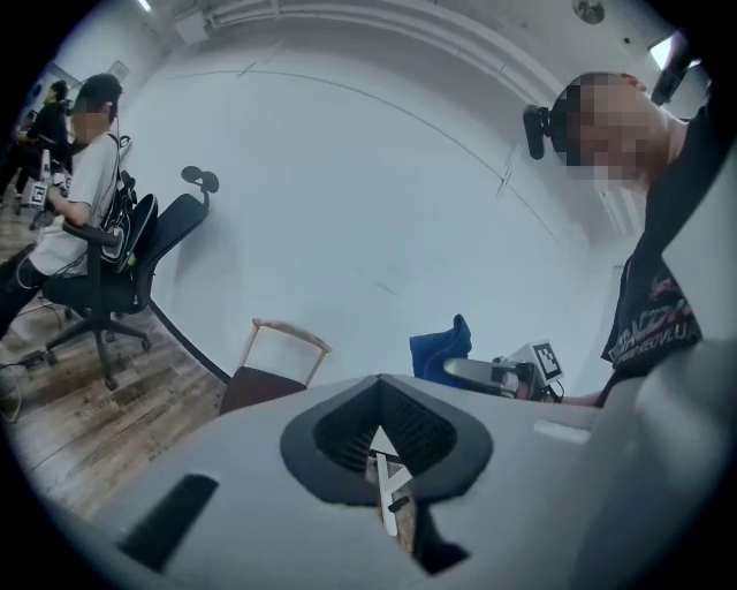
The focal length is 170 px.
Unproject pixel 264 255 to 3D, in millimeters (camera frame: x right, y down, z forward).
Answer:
(-600, -214, 861)

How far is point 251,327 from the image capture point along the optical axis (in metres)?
0.88

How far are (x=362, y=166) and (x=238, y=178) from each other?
0.78 meters

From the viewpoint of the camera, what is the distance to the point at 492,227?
94.7 cm

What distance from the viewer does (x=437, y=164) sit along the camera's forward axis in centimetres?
89.7

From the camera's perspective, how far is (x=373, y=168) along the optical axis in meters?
0.87

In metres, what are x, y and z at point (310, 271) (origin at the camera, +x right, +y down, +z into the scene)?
(-0.330, -0.119, 0.887)

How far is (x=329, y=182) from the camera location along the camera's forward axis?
0.86m

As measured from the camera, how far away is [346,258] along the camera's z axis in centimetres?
89.7

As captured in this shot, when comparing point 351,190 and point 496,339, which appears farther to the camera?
point 496,339

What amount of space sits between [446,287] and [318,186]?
0.92 metres

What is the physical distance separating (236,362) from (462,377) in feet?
4.04

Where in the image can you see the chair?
(271, 370)

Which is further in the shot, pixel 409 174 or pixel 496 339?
pixel 496 339

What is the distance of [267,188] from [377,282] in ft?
2.80

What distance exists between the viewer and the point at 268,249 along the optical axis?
86.1 centimetres

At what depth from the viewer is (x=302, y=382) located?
91.9cm
